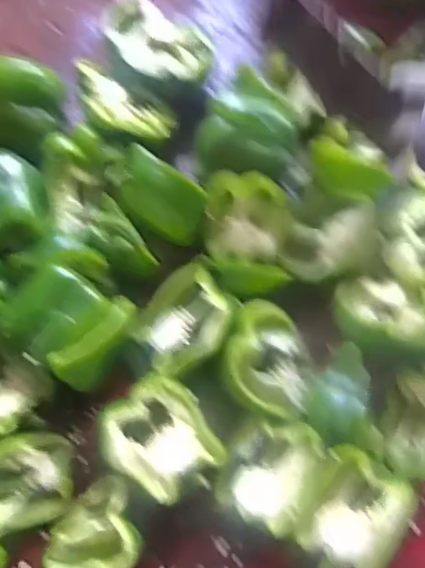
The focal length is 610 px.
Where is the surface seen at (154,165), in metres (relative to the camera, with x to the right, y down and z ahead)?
(-0.049, -0.101, 0.549)

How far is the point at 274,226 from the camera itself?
0.55 metres

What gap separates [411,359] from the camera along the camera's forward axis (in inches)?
19.51

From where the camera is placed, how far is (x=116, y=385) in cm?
53.8

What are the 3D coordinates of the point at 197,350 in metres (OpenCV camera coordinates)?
(-0.012, 0.057, 0.505)

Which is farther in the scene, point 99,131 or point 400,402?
point 99,131

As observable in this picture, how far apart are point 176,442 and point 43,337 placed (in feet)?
0.43

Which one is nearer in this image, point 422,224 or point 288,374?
point 288,374

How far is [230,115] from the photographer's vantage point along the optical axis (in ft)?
1.82

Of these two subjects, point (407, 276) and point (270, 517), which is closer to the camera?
point (270, 517)

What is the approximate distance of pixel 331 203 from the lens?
0.59m

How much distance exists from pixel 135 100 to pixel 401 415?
39.6 centimetres

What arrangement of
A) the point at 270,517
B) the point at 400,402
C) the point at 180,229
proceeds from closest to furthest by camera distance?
the point at 270,517 → the point at 400,402 → the point at 180,229

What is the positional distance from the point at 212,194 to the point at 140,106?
0.14 m

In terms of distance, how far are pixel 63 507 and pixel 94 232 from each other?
23.2 cm

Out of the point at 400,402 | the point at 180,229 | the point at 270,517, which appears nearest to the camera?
the point at 270,517

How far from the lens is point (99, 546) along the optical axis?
0.47 metres

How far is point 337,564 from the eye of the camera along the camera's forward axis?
16.97 inches

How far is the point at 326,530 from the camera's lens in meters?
0.44

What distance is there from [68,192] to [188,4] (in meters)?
0.32

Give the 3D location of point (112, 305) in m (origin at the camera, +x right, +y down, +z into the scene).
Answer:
(-0.081, 0.019, 0.503)

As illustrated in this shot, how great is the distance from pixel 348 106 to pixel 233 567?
51.4cm

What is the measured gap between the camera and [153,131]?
59.9 centimetres
